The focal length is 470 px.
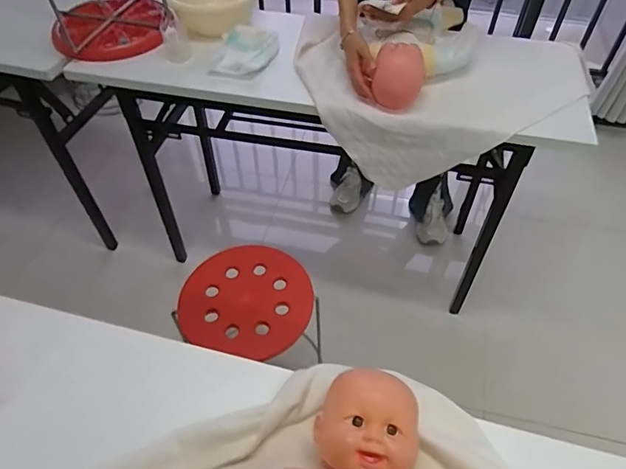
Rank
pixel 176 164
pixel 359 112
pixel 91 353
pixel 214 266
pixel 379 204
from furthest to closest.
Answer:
pixel 379 204
pixel 176 164
pixel 214 266
pixel 359 112
pixel 91 353

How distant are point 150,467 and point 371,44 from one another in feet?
2.84

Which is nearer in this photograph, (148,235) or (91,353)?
(91,353)

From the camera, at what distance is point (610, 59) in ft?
6.04

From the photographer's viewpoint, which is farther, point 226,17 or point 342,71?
point 226,17

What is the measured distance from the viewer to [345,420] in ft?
1.61

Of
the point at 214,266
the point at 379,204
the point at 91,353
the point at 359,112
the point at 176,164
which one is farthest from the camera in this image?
the point at 379,204

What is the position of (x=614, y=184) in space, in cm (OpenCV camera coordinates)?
(137.8, -22.8, 212.8)

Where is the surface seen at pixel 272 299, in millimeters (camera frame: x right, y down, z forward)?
(-92, 147, 1046)

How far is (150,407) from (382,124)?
0.69 metres

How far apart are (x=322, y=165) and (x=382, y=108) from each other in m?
1.79

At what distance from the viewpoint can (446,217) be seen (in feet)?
5.64

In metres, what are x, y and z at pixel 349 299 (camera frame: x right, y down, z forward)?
(0.103, 0.183, 1.308)

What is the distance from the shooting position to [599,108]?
1859 mm

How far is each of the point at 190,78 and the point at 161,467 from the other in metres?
0.87

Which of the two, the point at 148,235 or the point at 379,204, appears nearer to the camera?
the point at 148,235

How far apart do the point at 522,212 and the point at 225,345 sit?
4.176ft

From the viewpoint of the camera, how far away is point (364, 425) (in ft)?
1.59

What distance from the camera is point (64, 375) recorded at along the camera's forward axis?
61.7cm

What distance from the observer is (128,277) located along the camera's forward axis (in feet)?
5.36

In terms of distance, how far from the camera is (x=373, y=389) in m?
0.50

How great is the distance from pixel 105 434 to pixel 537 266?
158.3 cm

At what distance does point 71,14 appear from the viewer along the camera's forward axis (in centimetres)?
116.7
